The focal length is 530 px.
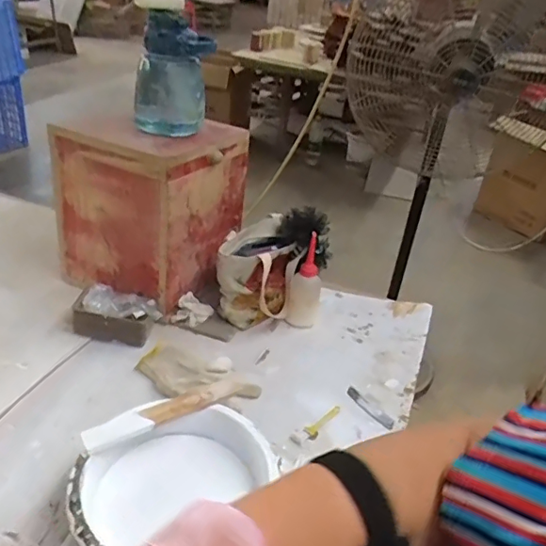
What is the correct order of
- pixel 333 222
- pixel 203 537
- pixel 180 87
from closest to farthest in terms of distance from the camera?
pixel 203 537
pixel 180 87
pixel 333 222

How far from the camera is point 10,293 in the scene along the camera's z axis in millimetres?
952

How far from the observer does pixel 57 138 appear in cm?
88.1

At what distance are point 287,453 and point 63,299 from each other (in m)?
0.497

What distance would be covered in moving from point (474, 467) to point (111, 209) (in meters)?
0.753

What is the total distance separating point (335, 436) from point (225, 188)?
0.473m

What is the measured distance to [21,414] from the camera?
727 millimetres

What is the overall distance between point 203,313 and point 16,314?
31.5 cm

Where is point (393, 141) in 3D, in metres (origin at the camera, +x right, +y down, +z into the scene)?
(0.572, -0.626, 2.506)

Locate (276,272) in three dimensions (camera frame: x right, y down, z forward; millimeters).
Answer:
(6, -1, 987)

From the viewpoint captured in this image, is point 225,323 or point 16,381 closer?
point 16,381

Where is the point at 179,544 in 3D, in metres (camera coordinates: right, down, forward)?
(-0.044, 0.128, 0.249)

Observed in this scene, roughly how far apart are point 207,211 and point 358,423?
43.8cm

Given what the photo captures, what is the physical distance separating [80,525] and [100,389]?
0.902 feet

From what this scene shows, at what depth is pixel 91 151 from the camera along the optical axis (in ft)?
2.838

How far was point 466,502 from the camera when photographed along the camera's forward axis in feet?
0.886

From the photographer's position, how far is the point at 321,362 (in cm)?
90.3

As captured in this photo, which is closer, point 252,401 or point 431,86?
point 252,401

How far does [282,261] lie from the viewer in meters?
1.018

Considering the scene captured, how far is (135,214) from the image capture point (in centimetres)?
87.1

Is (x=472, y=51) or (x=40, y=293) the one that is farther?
(x=472, y=51)

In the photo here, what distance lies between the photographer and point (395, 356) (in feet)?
3.011

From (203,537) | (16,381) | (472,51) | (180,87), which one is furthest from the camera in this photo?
(472,51)
